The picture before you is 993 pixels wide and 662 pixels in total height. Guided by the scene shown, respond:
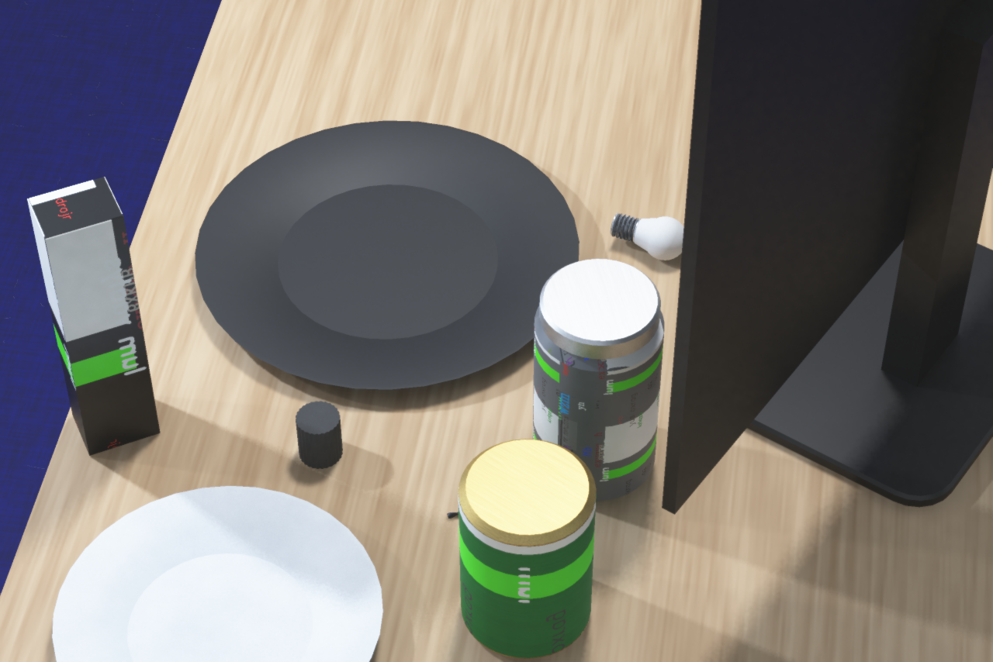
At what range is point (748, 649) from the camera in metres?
1.277

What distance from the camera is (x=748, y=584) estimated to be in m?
1.309

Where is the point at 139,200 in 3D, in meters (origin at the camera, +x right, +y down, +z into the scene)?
(-0.399, -0.146, 2.540)

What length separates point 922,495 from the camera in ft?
4.400

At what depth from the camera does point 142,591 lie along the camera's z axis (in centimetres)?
130.1

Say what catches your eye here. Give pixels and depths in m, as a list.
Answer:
- bulb (651,234): 1.475 m
- plate (384,253): 1.491 m

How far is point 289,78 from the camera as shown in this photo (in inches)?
63.78

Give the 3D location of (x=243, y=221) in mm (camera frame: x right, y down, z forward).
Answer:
(-167, -72, 1502)

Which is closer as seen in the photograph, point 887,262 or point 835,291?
point 835,291

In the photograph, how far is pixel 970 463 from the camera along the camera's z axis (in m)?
1.363

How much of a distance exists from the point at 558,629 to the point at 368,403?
22.3cm

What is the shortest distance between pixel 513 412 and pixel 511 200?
0.588 feet

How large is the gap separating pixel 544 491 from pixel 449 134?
0.411 meters

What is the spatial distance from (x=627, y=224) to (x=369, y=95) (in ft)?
0.765

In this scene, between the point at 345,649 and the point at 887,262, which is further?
the point at 887,262

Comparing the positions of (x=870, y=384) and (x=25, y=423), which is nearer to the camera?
(x=870, y=384)

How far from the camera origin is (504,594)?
122.9cm

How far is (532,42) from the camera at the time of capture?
164.7 centimetres
